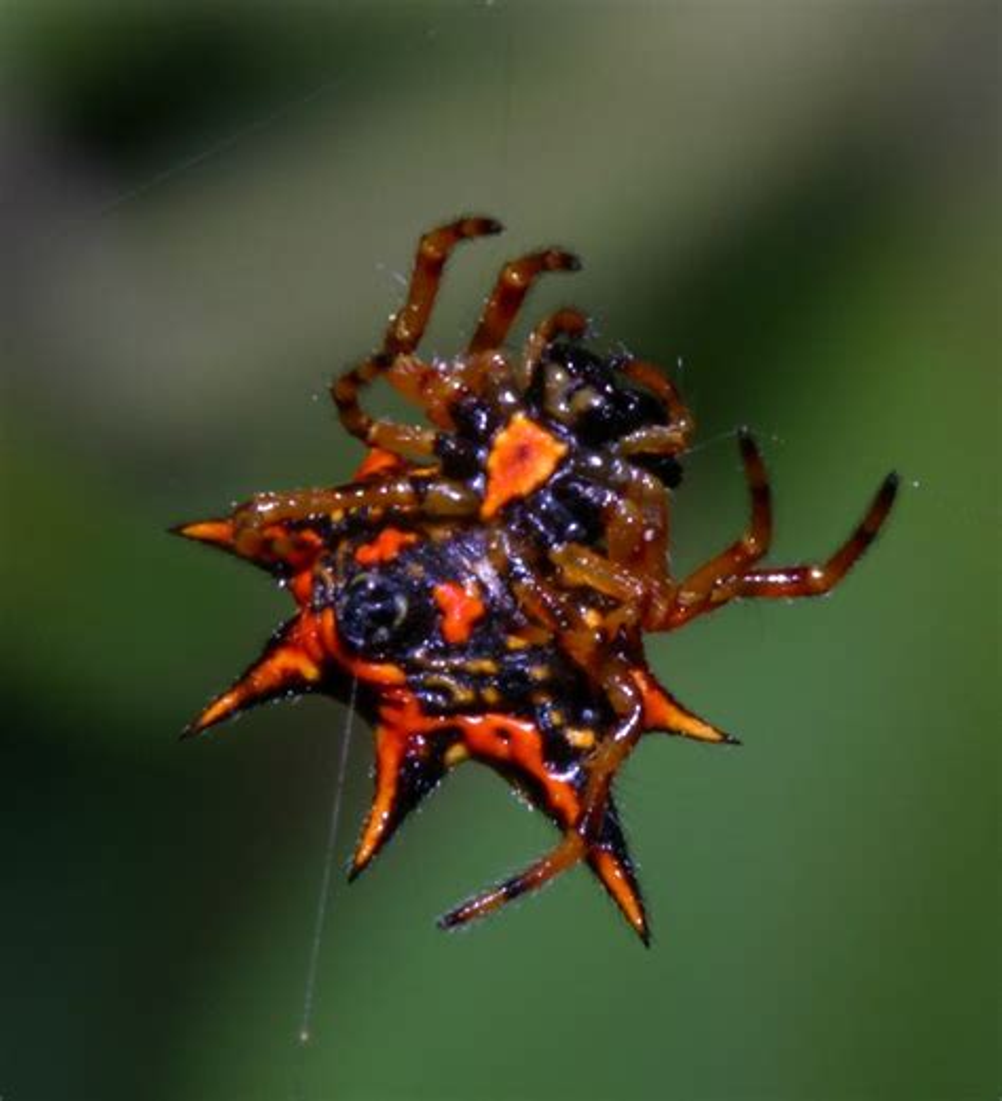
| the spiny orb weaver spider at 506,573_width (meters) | 0.013 |
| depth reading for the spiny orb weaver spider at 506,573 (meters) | 0.056 |
